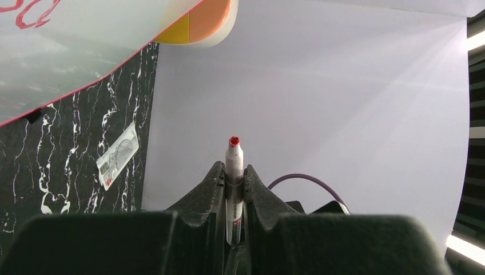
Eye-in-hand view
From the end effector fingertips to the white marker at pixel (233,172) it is 35 millimeters.
